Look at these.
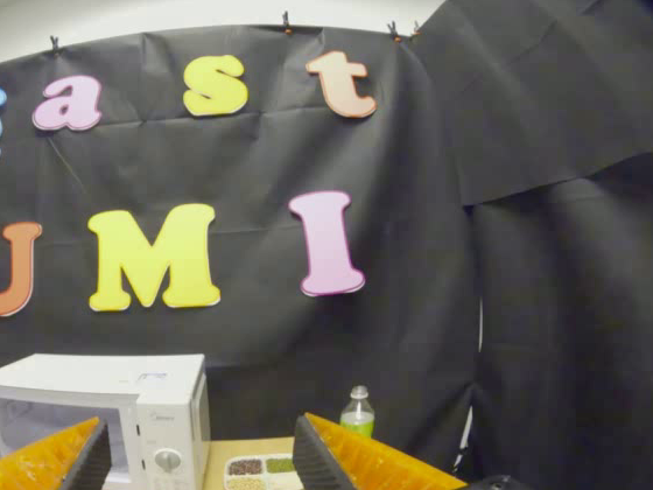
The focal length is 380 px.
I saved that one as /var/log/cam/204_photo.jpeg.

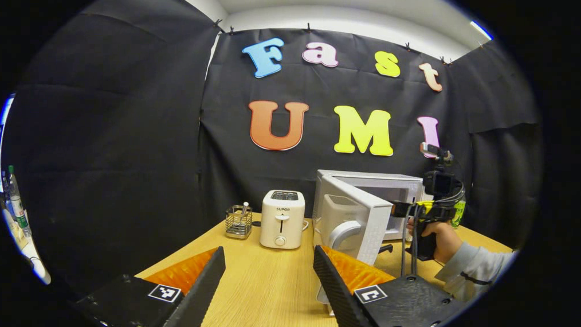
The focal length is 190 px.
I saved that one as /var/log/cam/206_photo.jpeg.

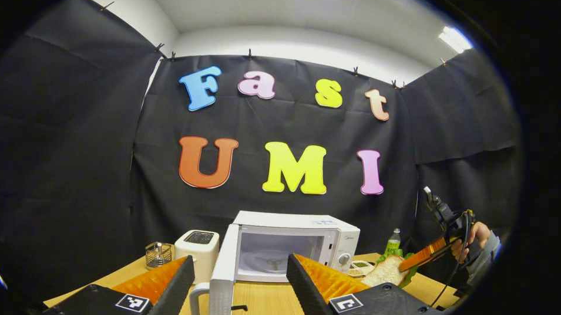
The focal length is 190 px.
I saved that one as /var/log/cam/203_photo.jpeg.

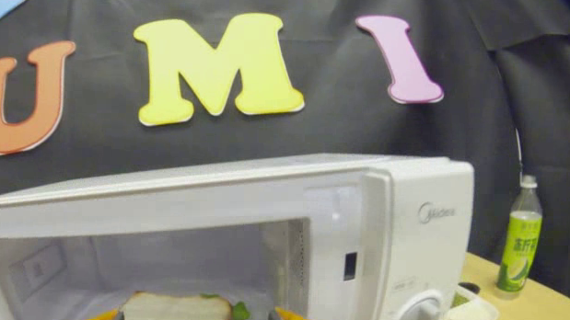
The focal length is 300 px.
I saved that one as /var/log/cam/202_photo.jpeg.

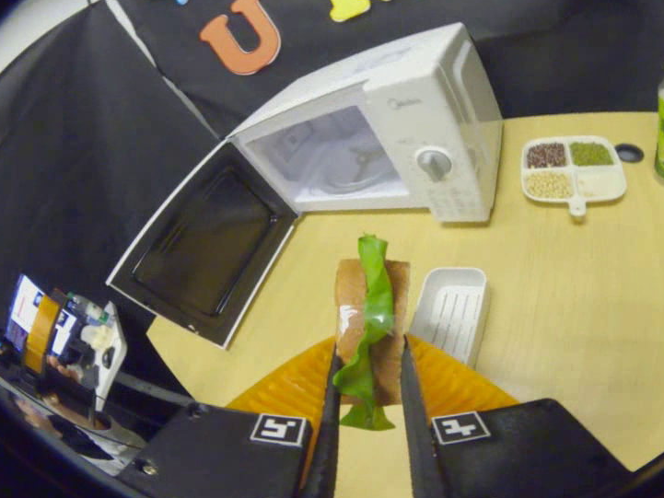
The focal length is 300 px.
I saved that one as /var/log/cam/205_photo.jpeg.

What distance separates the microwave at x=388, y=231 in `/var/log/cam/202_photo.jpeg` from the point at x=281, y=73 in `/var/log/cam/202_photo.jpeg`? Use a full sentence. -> The distance separating the microwave at x=388, y=231 in `/var/log/cam/202_photo.jpeg` and the point at x=281, y=73 in `/var/log/cam/202_photo.jpeg` is roughly 0.536 metres.
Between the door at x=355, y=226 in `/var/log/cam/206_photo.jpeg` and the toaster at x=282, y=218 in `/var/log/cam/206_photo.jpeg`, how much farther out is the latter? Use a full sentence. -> The extra depth of the toaster at x=282, y=218 in `/var/log/cam/206_photo.jpeg` over the door at x=355, y=226 in `/var/log/cam/206_photo.jpeg` is 0.242 metres.
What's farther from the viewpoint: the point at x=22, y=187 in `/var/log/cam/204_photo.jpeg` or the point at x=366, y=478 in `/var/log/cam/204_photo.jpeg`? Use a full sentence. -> Ranking the point at x=22, y=187 in `/var/log/cam/204_photo.jpeg` and the point at x=366, y=478 in `/var/log/cam/204_photo.jpeg` by depth, the farther comes out as the point at x=22, y=187 in `/var/log/cam/204_photo.jpeg`.
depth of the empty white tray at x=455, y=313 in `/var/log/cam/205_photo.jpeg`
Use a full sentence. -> The estimated depth of the empty white tray at x=455, y=313 in `/var/log/cam/205_photo.jpeg` from the camera is 0.285 metres.
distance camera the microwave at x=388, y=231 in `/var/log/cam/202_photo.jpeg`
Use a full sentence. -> The distance from the camera to the microwave at x=388, y=231 in `/var/log/cam/202_photo.jpeg` is 0.174 metres.
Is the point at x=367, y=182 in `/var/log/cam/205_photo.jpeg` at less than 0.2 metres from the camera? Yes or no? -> no
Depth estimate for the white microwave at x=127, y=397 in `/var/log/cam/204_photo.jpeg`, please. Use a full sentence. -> Along the camera's viewing axis, the white microwave at x=127, y=397 in `/var/log/cam/204_photo.jpeg` is 0.458 metres out.
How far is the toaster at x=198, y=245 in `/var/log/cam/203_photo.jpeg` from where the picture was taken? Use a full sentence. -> The toaster at x=198, y=245 in `/var/log/cam/203_photo.jpeg` has a depth from the camera of 0.449 metres.
